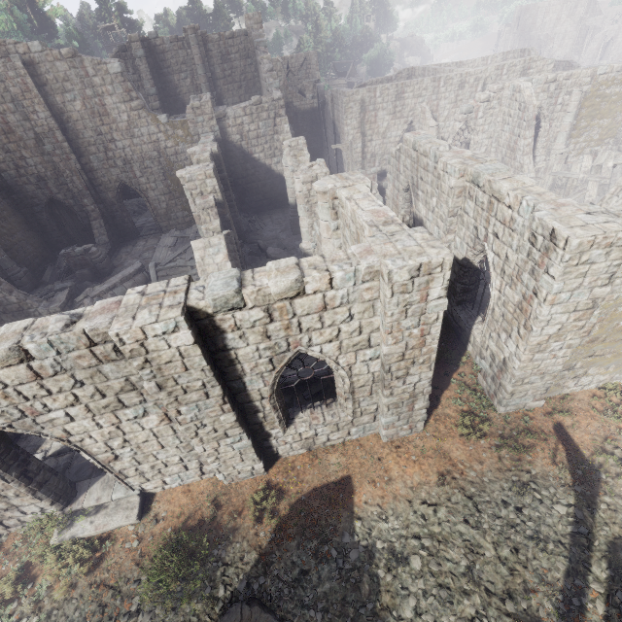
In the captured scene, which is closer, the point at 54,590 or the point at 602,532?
the point at 602,532

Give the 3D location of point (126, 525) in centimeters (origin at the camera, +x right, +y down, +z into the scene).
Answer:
(-524, 610, 885)

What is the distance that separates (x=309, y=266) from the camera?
238 inches

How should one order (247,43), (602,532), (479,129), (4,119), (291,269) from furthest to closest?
(247,43) > (479,129) > (4,119) > (602,532) > (291,269)

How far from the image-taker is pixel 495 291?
31.0 feet

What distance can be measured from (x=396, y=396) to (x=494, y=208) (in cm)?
597

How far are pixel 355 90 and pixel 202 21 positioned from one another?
8582 centimetres

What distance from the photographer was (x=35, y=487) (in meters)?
8.23

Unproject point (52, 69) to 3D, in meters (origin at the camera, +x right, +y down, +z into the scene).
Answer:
(-14.70, -13.76, 17.72)

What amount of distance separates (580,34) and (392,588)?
124520 mm

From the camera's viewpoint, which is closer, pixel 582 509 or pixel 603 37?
pixel 582 509

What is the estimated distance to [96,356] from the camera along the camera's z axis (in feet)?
19.6

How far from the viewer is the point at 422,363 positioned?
754 centimetres

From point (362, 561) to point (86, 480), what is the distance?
27.8 feet

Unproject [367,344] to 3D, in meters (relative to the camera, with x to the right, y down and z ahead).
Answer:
(1.33, 0.78, 7.26)

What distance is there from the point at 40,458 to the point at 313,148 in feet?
125

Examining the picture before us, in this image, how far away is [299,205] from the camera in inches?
599

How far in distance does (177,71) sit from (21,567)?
106 ft

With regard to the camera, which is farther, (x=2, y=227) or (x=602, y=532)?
(x=2, y=227)

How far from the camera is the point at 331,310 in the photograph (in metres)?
6.41

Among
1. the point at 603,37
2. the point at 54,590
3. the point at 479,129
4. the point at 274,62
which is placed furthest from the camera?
the point at 603,37

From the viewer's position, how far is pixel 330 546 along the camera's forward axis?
25.5ft

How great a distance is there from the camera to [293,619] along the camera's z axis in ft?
22.4
